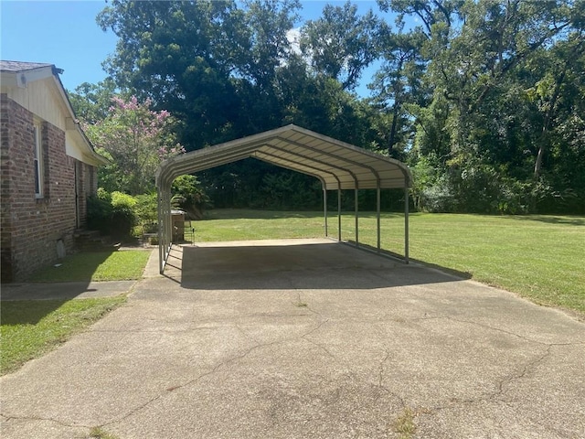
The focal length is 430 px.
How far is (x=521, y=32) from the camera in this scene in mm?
27562

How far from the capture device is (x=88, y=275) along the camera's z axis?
8.04 m

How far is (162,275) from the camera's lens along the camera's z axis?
26.5 ft

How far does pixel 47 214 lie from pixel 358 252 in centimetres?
733

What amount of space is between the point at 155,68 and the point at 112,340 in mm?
31598

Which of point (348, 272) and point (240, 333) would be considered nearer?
point (240, 333)

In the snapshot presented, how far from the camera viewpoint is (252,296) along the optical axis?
254 inches

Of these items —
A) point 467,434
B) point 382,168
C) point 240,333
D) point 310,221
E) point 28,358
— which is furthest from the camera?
point 310,221

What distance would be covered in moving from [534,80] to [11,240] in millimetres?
31945

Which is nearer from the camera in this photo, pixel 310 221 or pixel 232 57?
pixel 310 221

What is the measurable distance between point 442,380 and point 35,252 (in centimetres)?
806

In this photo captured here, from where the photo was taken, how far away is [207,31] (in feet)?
115

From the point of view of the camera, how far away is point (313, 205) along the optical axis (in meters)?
33.1

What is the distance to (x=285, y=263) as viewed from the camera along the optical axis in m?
9.41

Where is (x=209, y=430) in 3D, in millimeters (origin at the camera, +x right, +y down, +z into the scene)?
(-531, 1352, 2762)

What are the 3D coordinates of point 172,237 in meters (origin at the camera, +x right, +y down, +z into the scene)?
(-3.97, 0.59, 14.23)

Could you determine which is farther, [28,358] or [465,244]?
[465,244]

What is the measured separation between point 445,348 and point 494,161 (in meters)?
29.7

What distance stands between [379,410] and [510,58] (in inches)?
1306

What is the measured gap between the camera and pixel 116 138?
20.9 m

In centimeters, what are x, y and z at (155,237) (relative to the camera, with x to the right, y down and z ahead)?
(-423, 55, 1331)

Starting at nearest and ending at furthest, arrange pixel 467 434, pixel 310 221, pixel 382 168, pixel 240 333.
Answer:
1. pixel 467 434
2. pixel 240 333
3. pixel 382 168
4. pixel 310 221

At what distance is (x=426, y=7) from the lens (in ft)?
135
